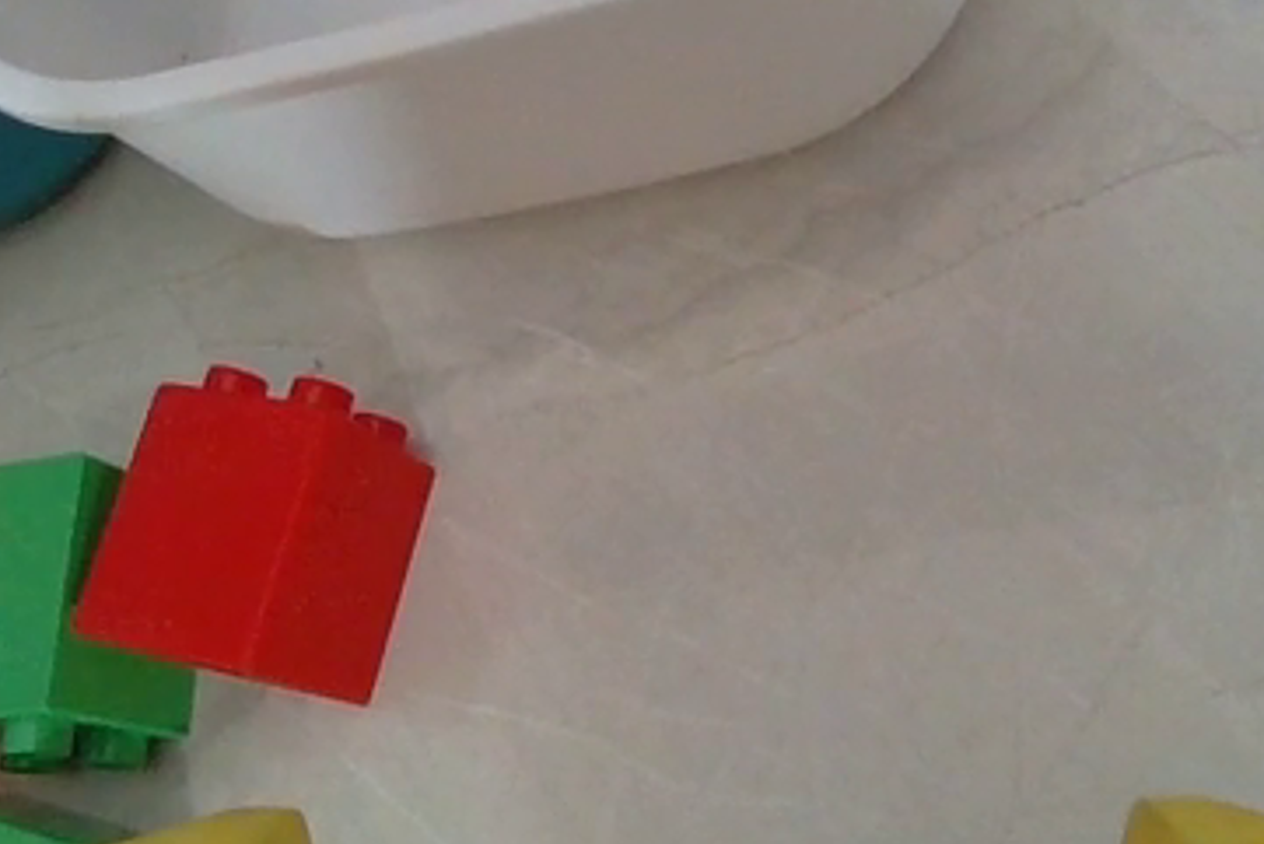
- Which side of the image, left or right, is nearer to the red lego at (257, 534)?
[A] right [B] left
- [B] left
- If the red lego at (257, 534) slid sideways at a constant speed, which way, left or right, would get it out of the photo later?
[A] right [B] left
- [A] right
